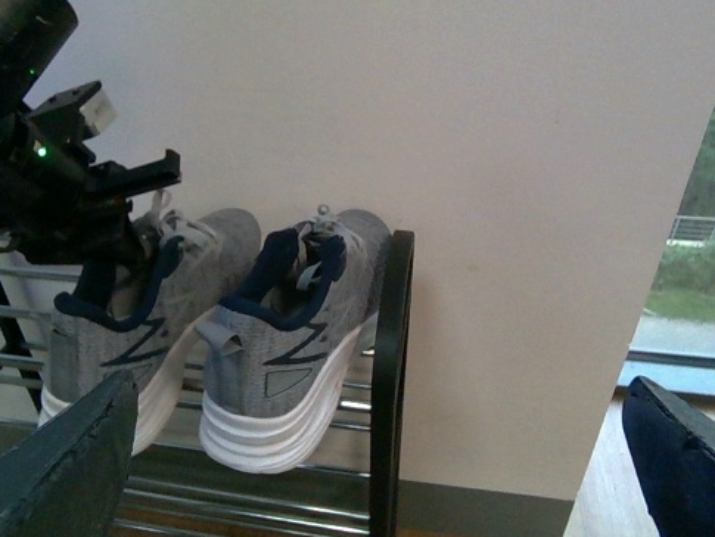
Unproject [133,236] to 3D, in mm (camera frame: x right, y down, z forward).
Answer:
(-148, -21, 381)

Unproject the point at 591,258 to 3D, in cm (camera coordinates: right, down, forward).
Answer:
(21.8, -0.9, 55.5)

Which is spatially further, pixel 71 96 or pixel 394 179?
pixel 394 179

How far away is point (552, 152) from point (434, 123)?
104mm

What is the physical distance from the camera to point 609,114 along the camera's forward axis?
486 millimetres

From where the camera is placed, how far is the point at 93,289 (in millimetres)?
368

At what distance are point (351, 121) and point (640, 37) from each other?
23.6 centimetres

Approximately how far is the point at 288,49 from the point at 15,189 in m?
0.262

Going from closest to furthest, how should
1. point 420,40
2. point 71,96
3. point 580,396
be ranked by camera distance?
point 71,96
point 420,40
point 580,396

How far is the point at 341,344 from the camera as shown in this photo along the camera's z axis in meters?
0.410

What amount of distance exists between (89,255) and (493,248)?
1.177 feet

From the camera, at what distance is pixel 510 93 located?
487mm

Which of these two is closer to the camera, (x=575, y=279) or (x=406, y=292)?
(x=406, y=292)

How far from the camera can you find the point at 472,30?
1.525 ft

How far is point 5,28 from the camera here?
0.918ft

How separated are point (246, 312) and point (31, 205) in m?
0.142

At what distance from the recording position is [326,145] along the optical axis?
53.2 centimetres

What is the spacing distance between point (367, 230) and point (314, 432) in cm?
18.3

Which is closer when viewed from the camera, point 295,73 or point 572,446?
point 295,73

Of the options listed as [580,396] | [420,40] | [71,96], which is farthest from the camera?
[580,396]

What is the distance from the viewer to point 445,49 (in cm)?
47.5

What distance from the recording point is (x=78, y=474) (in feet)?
0.259

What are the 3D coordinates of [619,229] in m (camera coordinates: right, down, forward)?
(0.236, -0.035, 0.537)
